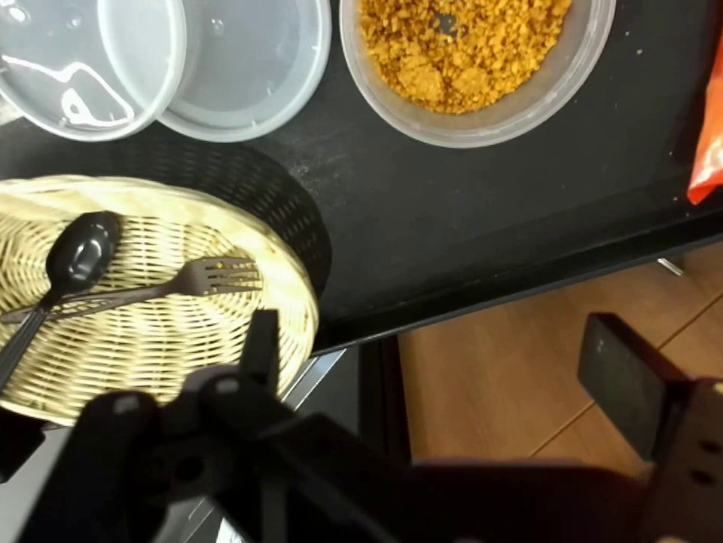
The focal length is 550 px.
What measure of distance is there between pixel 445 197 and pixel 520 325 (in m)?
0.40

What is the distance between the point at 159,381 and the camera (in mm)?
352

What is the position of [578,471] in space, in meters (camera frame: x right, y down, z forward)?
(0.036, 0.034, 0.095)

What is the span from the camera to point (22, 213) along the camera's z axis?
31.1 cm

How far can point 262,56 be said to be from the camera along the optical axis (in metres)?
0.29

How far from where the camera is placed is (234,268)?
340mm

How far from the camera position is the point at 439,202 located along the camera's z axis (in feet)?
1.09

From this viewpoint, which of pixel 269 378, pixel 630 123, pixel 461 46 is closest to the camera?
pixel 269 378

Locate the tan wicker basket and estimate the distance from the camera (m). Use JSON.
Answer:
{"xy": [150, 369], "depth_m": 0.356}

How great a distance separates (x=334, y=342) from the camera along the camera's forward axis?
0.36m

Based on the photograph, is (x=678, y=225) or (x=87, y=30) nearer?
(x=87, y=30)

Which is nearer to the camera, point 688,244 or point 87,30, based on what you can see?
point 87,30

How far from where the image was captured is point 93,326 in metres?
0.36

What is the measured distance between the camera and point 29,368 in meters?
0.34

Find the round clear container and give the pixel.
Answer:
[465, 130]

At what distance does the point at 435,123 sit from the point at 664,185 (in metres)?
0.14

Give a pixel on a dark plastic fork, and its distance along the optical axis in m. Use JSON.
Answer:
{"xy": [191, 281], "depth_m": 0.343}

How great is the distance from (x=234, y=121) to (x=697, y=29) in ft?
0.80

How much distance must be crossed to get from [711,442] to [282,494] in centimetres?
7.2

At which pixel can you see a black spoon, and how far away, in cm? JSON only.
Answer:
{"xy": [83, 253], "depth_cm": 32.5}

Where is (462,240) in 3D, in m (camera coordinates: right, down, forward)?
(0.062, -0.019, 0.342)
